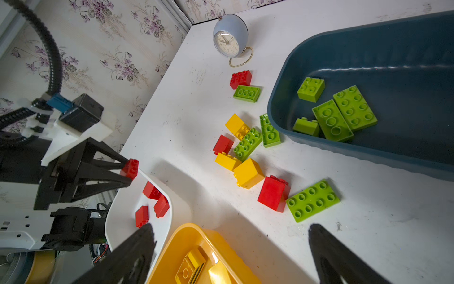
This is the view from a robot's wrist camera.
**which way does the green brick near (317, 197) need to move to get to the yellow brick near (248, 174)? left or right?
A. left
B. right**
A

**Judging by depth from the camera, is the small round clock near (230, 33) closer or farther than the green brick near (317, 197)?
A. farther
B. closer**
A

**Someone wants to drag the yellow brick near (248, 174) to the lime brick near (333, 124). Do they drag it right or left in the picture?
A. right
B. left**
A

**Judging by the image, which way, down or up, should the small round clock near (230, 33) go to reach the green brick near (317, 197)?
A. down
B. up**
A

